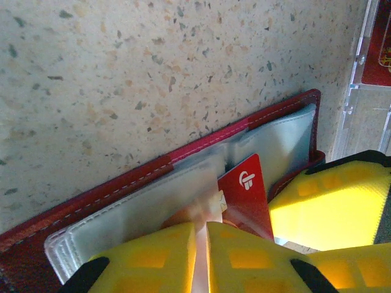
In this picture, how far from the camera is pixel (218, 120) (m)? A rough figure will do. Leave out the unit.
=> 0.10
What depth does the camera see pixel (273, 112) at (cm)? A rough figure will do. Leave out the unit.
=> 12
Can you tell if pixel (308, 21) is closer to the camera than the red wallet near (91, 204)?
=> nope
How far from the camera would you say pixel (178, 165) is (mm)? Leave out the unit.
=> 89
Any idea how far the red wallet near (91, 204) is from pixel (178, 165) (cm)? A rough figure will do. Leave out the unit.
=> 3
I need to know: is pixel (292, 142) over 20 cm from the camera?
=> nope
